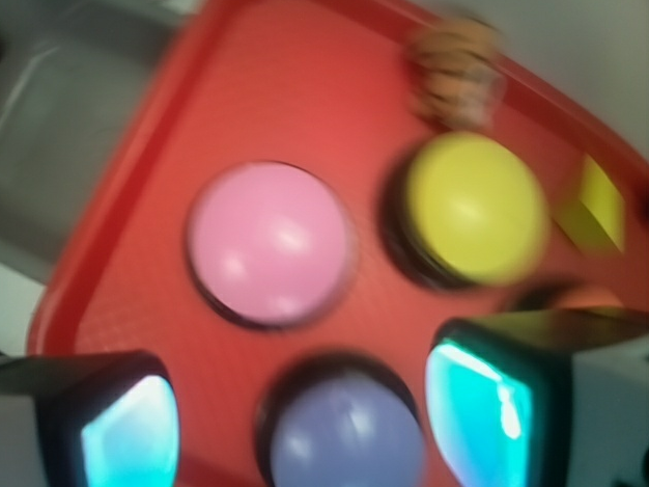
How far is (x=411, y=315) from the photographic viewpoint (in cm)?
19.3

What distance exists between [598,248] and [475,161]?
119 mm

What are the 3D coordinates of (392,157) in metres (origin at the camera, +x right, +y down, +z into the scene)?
(0.041, -0.051, 0.207)

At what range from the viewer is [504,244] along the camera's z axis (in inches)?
6.65

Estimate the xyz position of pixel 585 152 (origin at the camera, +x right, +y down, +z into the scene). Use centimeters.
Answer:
(17.9, -6.3, 22.9)

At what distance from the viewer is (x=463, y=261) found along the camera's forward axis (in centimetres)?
16.5

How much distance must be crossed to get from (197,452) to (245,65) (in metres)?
0.216

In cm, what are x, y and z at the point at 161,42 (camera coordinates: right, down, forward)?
(-10.1, -12.6, 20.2)

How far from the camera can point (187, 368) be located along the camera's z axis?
0.556 ft

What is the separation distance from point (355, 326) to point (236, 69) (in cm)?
16.4

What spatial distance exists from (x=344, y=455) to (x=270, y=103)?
0.188m

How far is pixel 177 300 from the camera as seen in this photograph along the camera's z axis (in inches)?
6.84

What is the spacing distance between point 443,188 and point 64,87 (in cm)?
22.9

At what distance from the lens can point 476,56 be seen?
0.196 metres

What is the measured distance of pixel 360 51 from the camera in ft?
0.702

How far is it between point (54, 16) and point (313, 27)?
168 millimetres

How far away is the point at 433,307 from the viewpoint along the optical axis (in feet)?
0.642

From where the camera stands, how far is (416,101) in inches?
8.47
